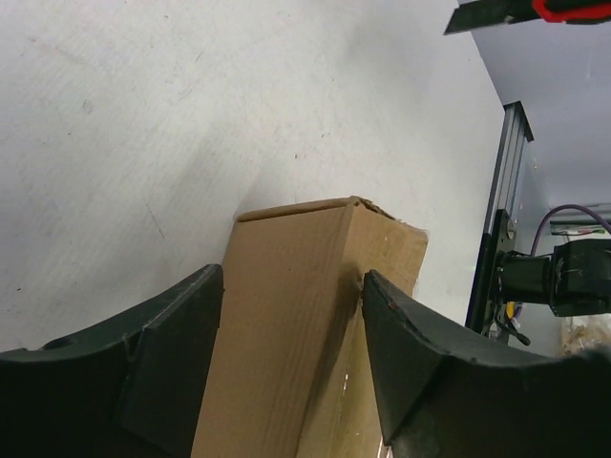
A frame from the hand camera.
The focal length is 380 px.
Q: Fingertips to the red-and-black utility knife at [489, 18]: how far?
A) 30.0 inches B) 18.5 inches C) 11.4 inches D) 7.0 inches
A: D)
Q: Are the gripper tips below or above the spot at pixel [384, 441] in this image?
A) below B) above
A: B)
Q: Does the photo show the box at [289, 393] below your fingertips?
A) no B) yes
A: B)
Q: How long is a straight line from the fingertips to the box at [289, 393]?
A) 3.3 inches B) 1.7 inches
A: B)
